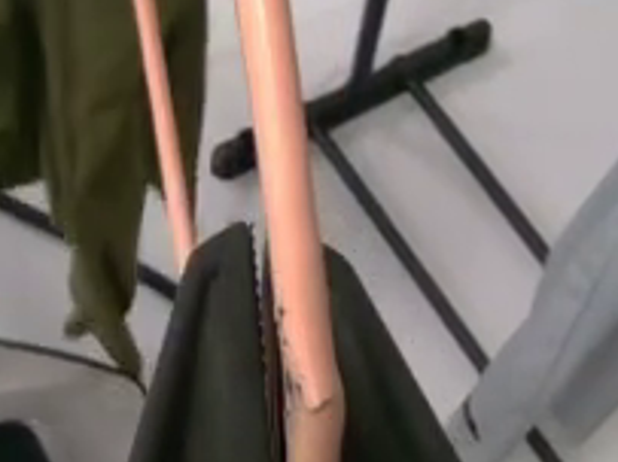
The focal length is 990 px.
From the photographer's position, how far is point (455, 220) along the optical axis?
125.7cm

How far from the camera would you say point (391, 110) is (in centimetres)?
131.9

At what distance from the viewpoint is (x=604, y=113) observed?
1.347 meters

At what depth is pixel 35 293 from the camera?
1162 millimetres

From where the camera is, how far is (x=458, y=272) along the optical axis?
4.019ft

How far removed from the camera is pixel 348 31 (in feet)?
4.496

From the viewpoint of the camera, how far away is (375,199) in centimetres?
125.7

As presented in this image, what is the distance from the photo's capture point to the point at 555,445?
113.8 cm

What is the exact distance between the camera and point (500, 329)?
1.197m
